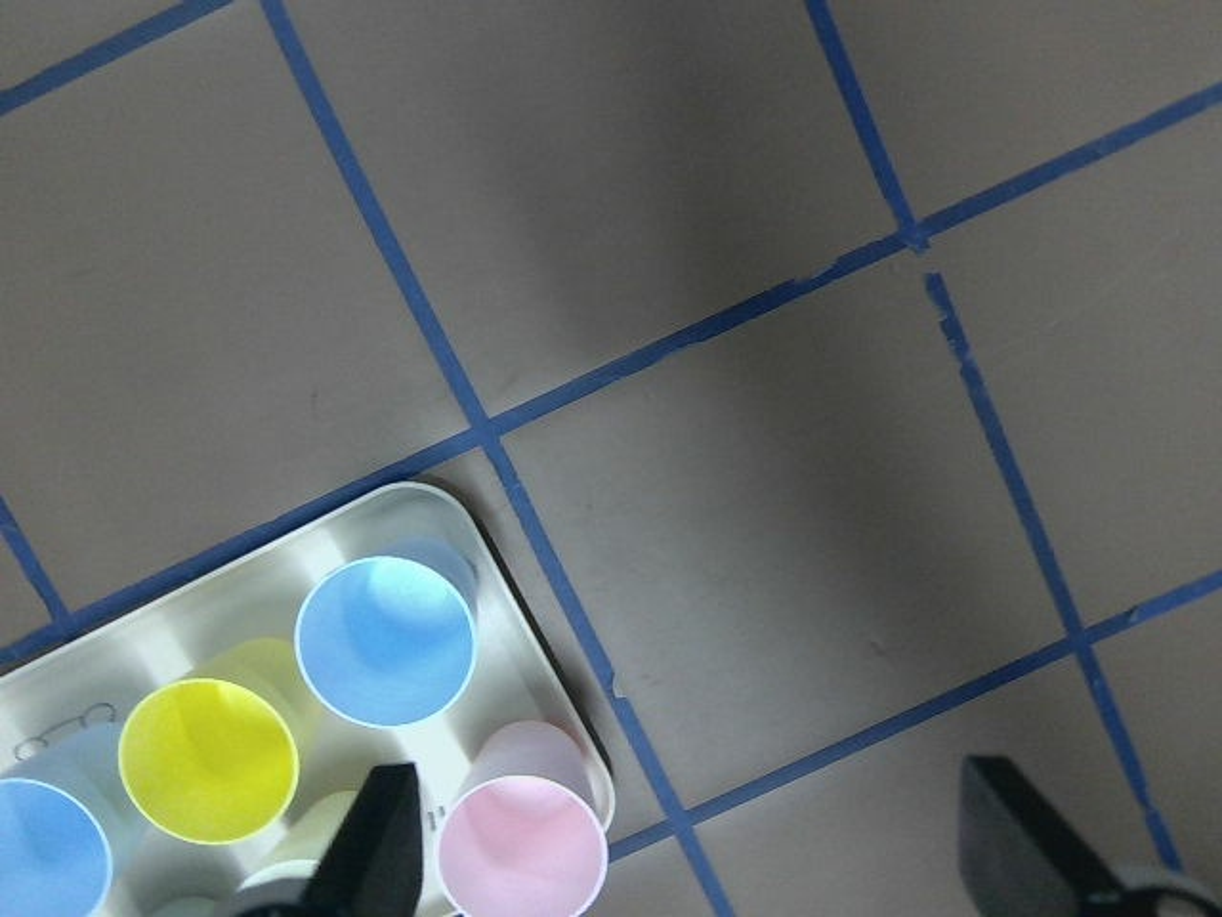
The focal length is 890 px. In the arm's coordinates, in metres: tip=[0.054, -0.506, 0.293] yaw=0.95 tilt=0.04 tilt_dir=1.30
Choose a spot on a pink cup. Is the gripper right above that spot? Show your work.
Pink cup: at (524, 841)
Spot straight below the gripper: (623, 514)
Offset right in the image ~ -0.055 m
Offset up in the image ~ -0.159 m
Image right, in the arm's axes = (cos(yaw), sin(yaw)) = (cos(0.95), sin(0.95)) = (0.582, 0.813)
Image up, in the arm's axes = (-sin(yaw), cos(yaw)) = (-0.813, 0.582)
Move = offset right * image right + offset up * image up = -0.055 * (0.582, 0.813) + (-0.159) * (-0.813, 0.582) = (0.097, -0.137) m
New position = tip + move = (0.054, -0.506) + (0.097, -0.137) = (0.151, -0.643) m
Distance to move = sqrt(0.097**2 + (-0.137)**2) = 0.168 m
Lined up (within 0.02 m)? 0.168 >= 0.02, so no
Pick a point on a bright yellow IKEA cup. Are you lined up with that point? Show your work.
Bright yellow IKEA cup: at (210, 759)
Spot straight below the gripper: (623, 514)
Offset right in the image ~ -0.205 m
Offset up in the image ~ -0.109 m
Image right, in the arm's axes = (cos(yaw), sin(yaw)) = (cos(0.95), sin(0.95)) = (0.582, 0.813)
Image up, in the arm's axes = (-sin(yaw), cos(yaw)) = (-0.813, 0.582)
Move = offset right * image right + offset up * image up = -0.205 * (0.582, 0.813) + (-0.109) * (-0.813, 0.582) = (-0.031, -0.230) m
New position = tip + move = (0.054, -0.506) + (-0.031, -0.230) = (0.023, -0.736) m
Distance to move = sqrt((-0.031)**2 + (-0.230)**2) = 0.232 m
Lined up (within 0.02 m)? 0.232 >= 0.02, so no
